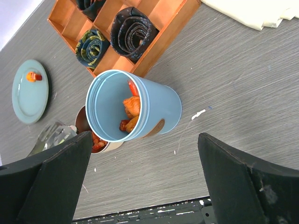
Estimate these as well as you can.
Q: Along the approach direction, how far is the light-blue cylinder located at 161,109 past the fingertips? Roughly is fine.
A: Around 4 inches to go.
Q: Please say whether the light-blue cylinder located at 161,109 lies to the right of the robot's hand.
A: Yes
